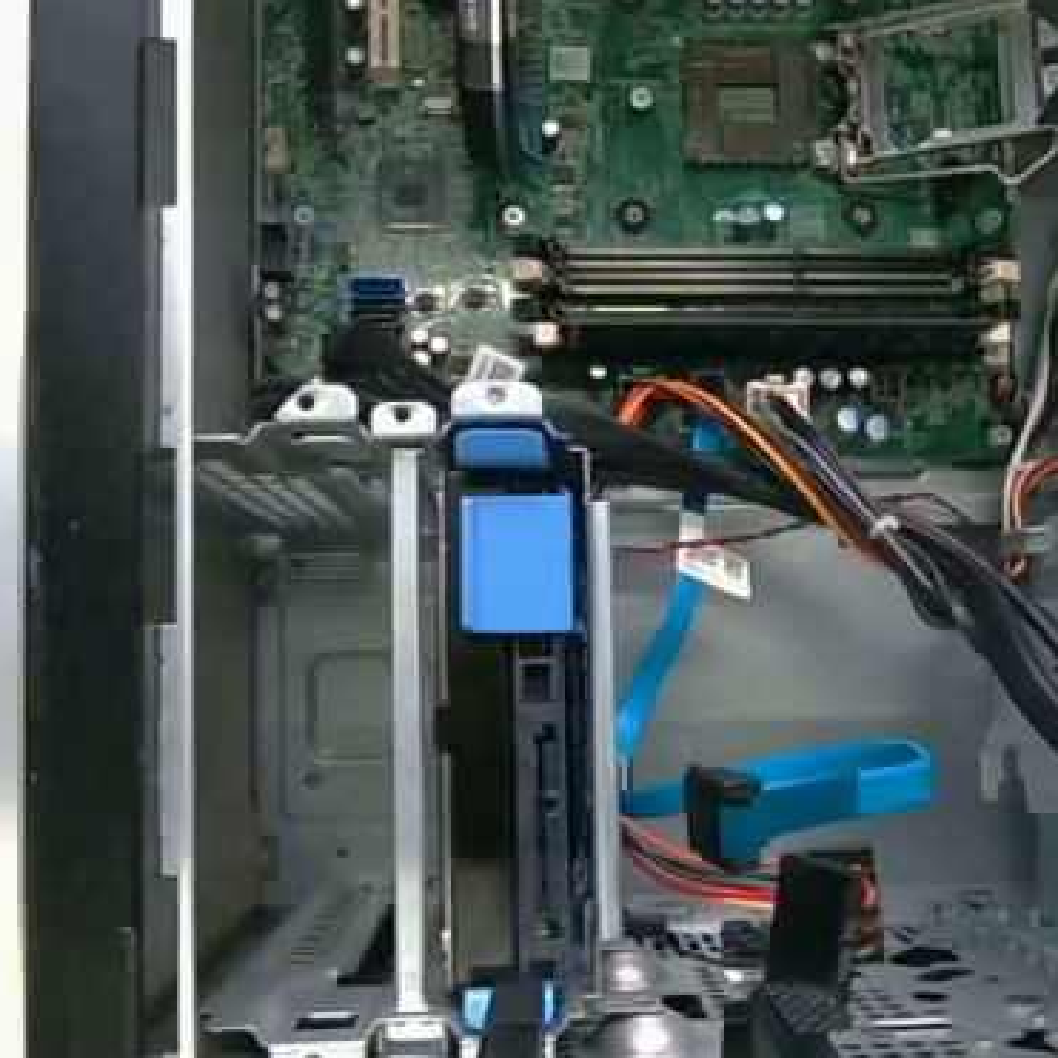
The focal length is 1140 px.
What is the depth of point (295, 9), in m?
0.362
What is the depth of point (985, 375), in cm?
36.9
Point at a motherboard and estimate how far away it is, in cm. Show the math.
Location: (603, 144)
Opposite edges: (260, 182), (1013, 182)
Apparent span = 1013 - 260 = 753 px
Physical span: about 24.4 cm
Depth = focal length * physical span / apparent span = 1140 * 24.4 / 753 = 36.9 cm
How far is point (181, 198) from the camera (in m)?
0.205
